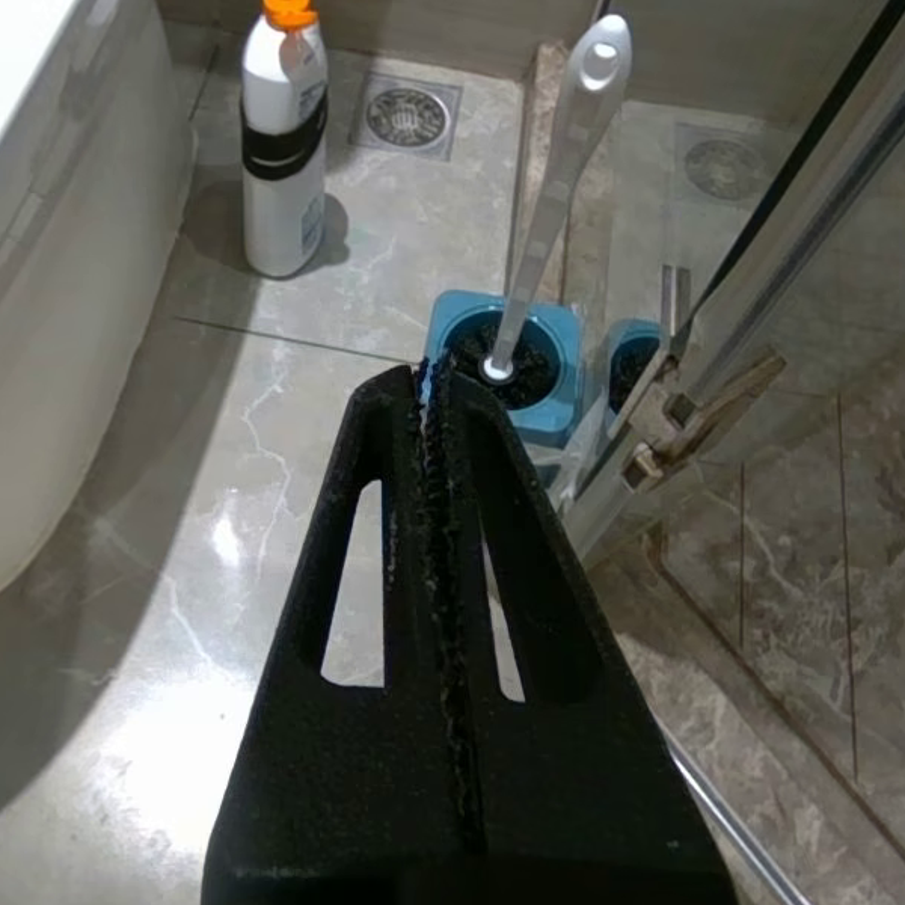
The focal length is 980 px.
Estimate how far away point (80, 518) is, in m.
0.749
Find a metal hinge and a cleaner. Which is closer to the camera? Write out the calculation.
Metal hinge: pixel (690, 415), depth ≈ 44.4 cm
Cleaner: pixel (282, 130), depth ≈ 69.9 cm
Compare the depths: 44.4 < 69.9
Answer: metal hinge
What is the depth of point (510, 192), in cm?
90.8
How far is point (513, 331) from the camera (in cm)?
59.2
